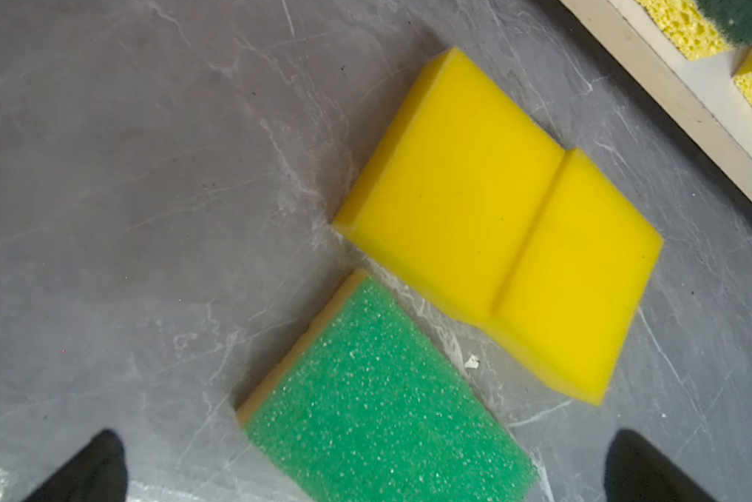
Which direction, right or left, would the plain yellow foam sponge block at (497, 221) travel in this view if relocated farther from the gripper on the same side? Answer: Right
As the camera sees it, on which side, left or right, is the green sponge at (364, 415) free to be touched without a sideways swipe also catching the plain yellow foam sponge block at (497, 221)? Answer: Left
